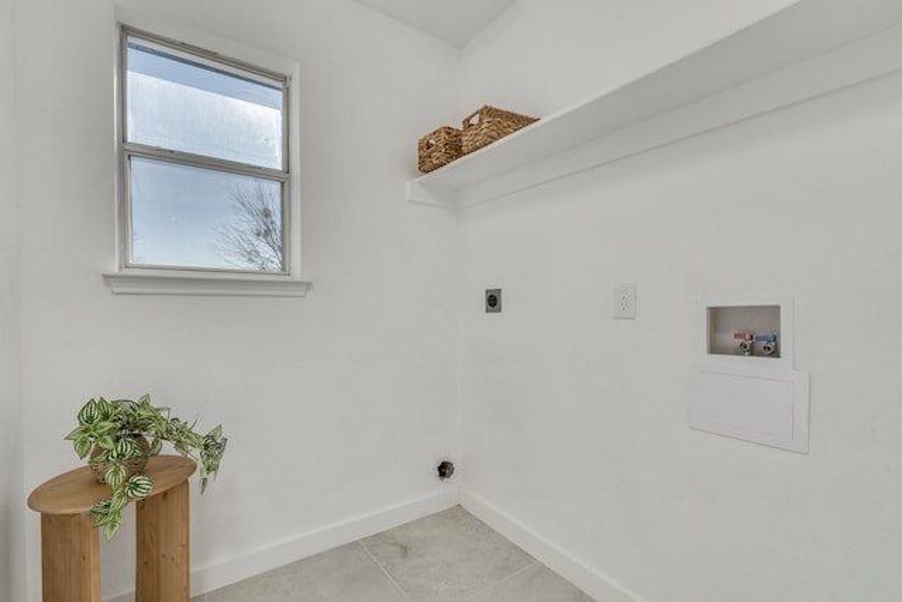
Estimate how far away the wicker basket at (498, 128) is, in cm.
184.2
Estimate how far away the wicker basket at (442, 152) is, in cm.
211.5
